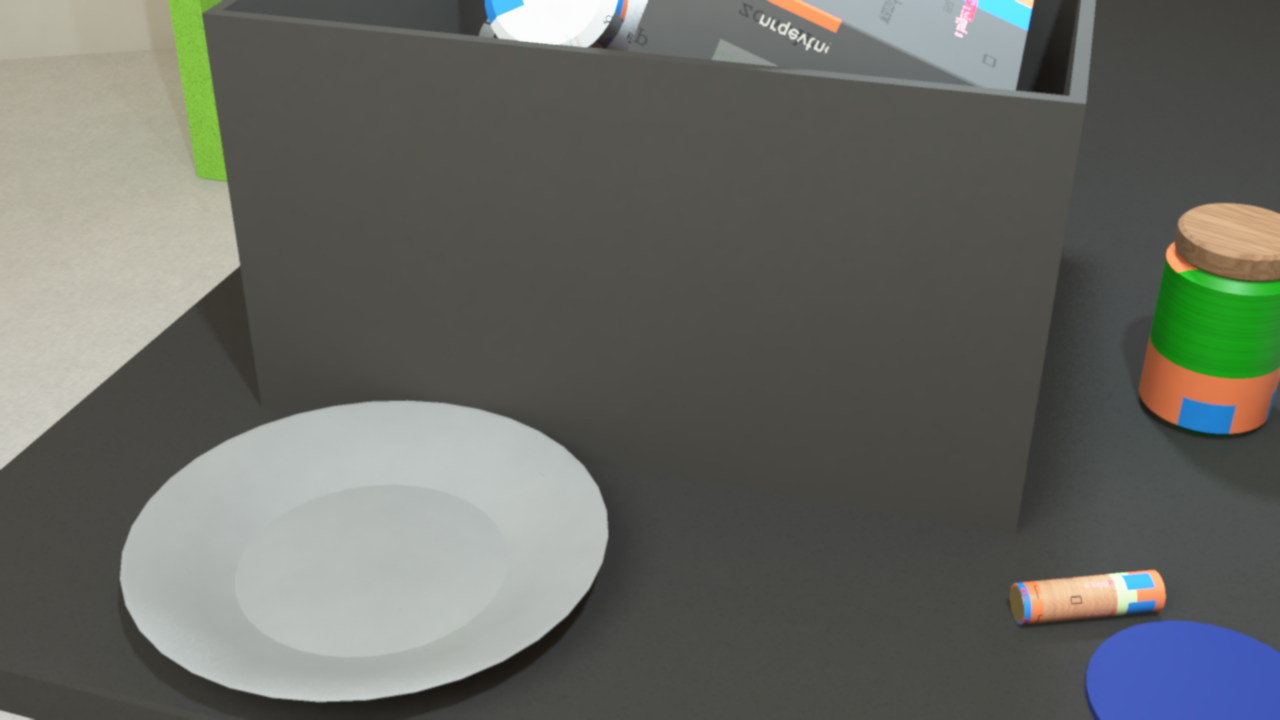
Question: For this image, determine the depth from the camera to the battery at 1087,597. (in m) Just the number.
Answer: 0.673

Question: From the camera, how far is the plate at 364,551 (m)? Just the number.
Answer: 0.718

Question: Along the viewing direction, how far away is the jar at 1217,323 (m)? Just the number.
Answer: 0.768

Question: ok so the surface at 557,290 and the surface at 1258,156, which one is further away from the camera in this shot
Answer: surface at 1258,156

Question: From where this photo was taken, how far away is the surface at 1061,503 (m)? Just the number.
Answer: 0.757

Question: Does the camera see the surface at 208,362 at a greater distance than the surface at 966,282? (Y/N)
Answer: Y

